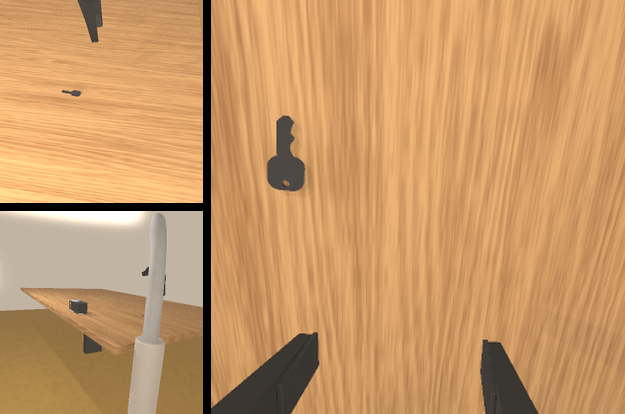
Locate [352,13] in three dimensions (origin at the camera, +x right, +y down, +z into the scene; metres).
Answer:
(-0.031, -0.094, 0.200)

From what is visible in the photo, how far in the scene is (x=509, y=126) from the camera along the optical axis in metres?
0.223

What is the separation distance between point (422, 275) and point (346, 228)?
0.190 feet

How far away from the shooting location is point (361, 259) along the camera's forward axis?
249 mm

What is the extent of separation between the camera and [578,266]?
0.260 meters

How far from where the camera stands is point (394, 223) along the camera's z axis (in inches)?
9.49

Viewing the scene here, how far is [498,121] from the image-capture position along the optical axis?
22.2 cm

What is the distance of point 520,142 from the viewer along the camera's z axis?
227 millimetres

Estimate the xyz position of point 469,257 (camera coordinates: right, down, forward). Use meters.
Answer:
(0.034, 0.033, 0.252)

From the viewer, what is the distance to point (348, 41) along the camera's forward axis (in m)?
0.204

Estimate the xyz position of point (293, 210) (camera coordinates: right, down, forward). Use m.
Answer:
(-0.071, 0.003, 0.235)

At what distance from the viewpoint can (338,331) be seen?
267 millimetres

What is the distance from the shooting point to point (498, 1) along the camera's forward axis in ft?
0.658
